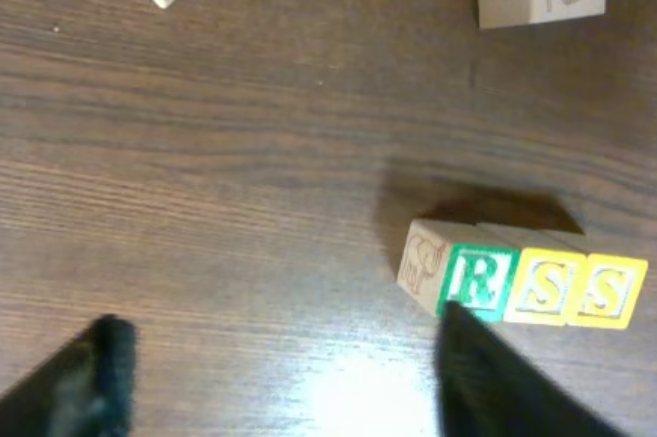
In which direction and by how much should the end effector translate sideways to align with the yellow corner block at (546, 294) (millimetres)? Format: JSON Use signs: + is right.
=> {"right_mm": 109}
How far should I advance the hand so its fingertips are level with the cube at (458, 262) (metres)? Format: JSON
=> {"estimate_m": 0.075}
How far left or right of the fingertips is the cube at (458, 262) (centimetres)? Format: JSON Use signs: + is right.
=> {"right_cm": 7.1}
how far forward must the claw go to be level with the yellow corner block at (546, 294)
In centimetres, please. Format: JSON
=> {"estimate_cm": 7.8}
